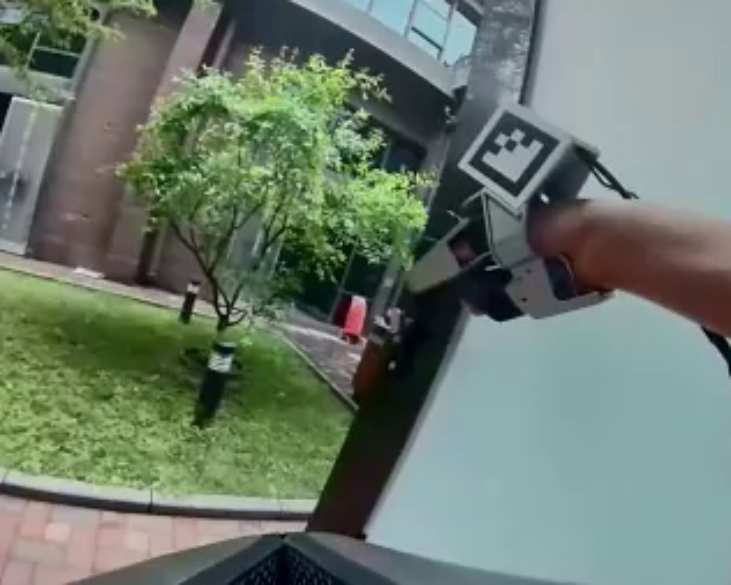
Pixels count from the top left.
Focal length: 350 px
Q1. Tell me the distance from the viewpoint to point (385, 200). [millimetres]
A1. 2756

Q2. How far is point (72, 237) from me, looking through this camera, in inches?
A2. 175.5

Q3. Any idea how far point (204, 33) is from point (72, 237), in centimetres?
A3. 397.8

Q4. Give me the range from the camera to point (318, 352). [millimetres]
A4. 5032

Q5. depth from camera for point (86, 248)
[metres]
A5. 4.598

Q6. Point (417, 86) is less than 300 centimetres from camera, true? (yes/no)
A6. no

